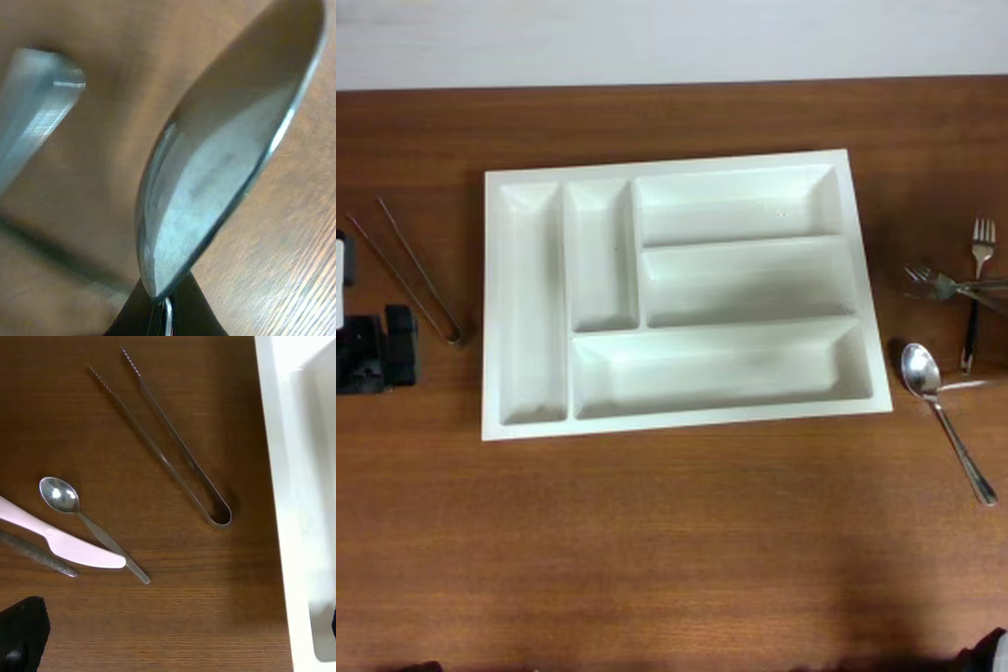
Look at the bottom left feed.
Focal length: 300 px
Is the gripper more to the left than the pink knife near 33,526 is? Write 1 for yes and 0 for no.
=> 0
Along the line the hand is pointing, how far ahead of the fingertips does the pink knife near 33,526 lie?
=> 7.1 in forward.
